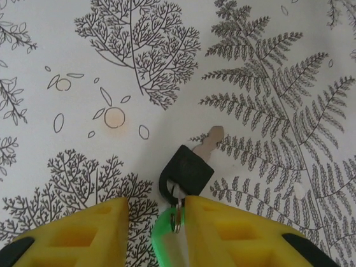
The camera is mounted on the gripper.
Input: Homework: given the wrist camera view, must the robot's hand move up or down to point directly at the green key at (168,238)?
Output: Down
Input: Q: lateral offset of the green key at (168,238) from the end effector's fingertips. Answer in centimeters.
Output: 0.4 cm right
